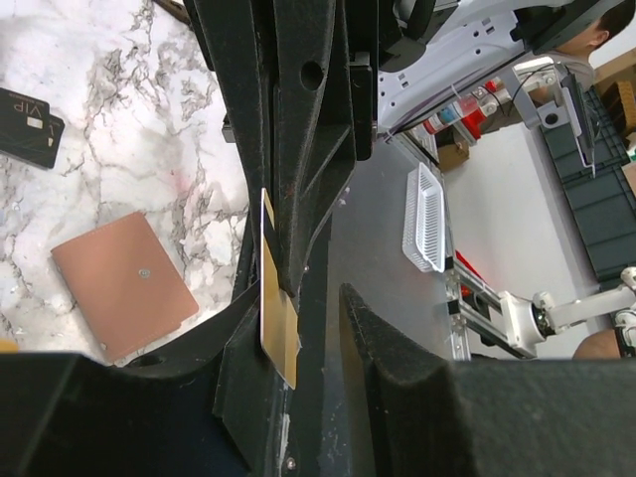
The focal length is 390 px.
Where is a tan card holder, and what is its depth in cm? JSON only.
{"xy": [131, 293], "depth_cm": 32.5}
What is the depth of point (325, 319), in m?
0.543
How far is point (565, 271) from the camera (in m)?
2.146
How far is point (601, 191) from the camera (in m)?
2.126
